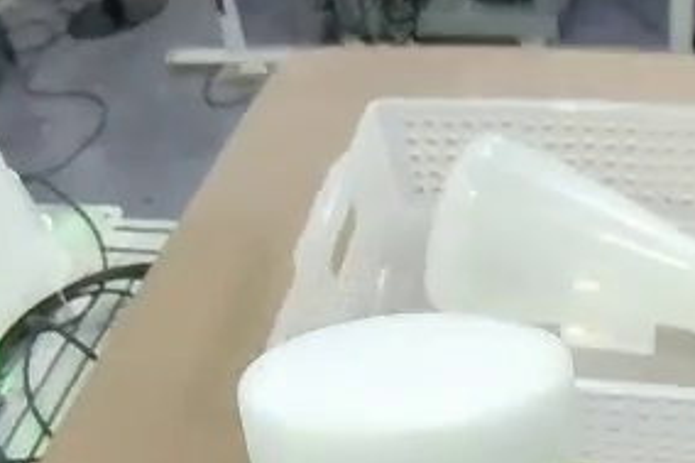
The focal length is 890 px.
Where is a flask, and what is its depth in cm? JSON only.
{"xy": [588, 273], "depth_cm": 42.5}
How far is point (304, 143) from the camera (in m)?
0.631
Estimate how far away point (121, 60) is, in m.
2.626
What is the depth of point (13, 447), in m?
0.646
